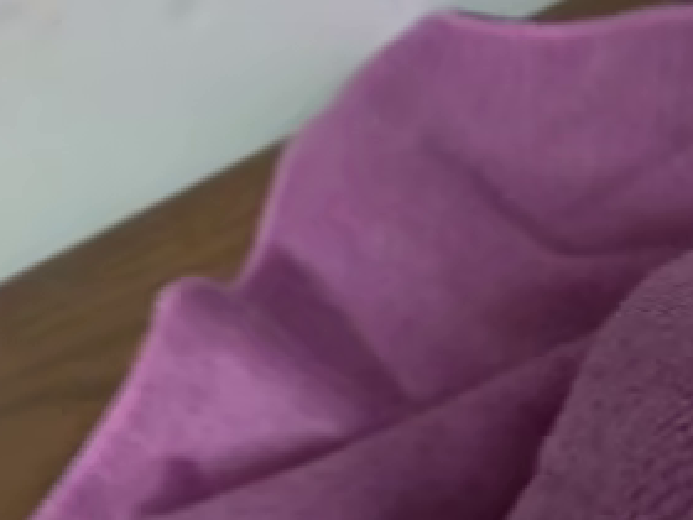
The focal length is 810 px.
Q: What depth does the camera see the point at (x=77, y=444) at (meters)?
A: That's 0.23m.
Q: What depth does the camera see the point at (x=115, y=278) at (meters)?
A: That's 0.26m.
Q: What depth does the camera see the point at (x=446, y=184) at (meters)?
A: That's 0.20m.
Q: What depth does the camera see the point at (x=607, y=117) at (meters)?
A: That's 0.19m.
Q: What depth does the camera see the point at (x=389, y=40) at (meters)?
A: That's 0.25m.
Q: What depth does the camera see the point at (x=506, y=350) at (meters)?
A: That's 0.17m.
